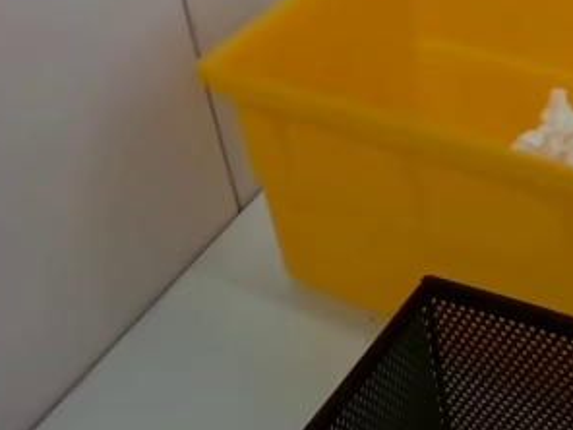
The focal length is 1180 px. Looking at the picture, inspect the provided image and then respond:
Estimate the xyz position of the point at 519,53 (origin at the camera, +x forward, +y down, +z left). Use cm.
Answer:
(51.6, -7.0, -10.1)

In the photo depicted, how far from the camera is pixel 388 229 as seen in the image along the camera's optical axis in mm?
448

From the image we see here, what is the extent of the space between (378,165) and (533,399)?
110 mm

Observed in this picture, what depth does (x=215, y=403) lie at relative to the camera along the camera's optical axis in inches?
18.86

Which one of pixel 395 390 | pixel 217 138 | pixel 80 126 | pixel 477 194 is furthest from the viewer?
pixel 217 138

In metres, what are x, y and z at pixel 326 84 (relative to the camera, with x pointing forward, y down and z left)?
(0.504, -0.055, -0.017)

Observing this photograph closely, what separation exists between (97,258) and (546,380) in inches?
8.70

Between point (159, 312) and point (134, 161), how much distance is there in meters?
0.07

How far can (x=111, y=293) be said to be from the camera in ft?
1.68

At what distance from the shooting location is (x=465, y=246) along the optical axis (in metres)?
0.42

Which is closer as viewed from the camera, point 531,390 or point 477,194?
point 531,390

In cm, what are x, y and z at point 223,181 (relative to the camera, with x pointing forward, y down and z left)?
(56.2, -1.6, 3.0)

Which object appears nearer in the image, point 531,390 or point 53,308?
point 531,390

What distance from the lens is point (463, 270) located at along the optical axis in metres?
0.43

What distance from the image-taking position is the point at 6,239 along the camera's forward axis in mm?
453

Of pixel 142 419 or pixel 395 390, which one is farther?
pixel 142 419

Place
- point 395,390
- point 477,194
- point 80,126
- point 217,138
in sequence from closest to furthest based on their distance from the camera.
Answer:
point 395,390 < point 477,194 < point 80,126 < point 217,138

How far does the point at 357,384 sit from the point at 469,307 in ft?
0.15

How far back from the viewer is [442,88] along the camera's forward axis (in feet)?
1.81

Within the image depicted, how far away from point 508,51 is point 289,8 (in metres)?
0.10

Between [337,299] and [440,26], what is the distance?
13.2 cm

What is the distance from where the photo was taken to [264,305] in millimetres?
521

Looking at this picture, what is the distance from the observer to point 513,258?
1.346ft
